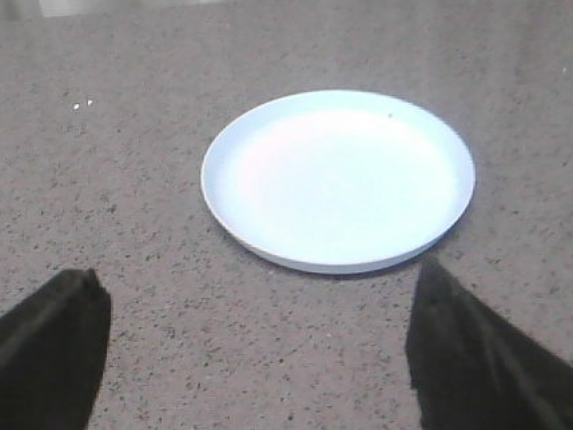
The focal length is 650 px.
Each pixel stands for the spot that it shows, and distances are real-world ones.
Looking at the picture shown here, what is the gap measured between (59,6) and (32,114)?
18.9 centimetres

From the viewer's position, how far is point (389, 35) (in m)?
0.61

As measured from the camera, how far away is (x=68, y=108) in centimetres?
55.5

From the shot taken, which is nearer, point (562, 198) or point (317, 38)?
point (562, 198)

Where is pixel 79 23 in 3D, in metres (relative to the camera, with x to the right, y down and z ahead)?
(-0.219, -0.202, 0.674)

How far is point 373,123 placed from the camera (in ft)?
1.67

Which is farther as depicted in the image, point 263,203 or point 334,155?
point 334,155

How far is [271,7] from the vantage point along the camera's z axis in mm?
674

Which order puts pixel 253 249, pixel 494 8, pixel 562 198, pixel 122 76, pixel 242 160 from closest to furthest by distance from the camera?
pixel 253 249
pixel 562 198
pixel 242 160
pixel 122 76
pixel 494 8

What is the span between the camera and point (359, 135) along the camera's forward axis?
503mm

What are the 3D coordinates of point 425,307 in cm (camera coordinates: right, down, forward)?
(2.2, 1.5, 10.7)

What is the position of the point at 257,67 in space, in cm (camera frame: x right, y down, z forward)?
(-2.7, -13.5, 58.9)

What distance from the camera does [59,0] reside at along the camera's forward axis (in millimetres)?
678

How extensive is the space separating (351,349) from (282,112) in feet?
0.72

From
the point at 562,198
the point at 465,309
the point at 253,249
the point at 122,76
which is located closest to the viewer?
the point at 465,309

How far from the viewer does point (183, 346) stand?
0.37 metres

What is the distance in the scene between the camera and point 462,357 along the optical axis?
0.309ft

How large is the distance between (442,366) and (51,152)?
1.529 ft

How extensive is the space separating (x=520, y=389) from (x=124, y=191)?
41.9 cm

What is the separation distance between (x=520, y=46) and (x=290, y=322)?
14.10 inches

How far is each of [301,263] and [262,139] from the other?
0.460 feet

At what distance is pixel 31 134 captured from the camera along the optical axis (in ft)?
1.75

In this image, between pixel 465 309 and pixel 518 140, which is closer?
pixel 465 309
